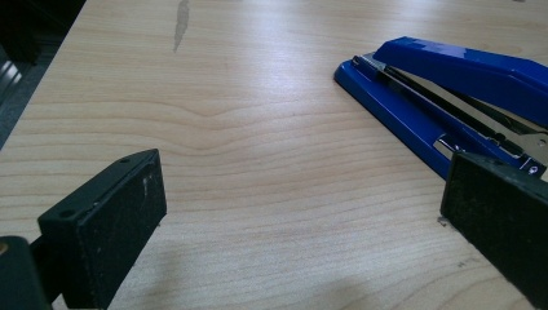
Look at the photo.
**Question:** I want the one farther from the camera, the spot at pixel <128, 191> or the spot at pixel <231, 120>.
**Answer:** The spot at pixel <231, 120>.

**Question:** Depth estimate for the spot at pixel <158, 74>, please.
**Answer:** 17.6 cm.

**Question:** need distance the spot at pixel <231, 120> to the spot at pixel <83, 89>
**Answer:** 8.6 cm.

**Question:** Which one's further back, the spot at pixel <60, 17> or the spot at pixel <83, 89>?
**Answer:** The spot at pixel <60, 17>.

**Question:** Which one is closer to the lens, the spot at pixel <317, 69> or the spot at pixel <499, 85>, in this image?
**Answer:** The spot at pixel <499, 85>.

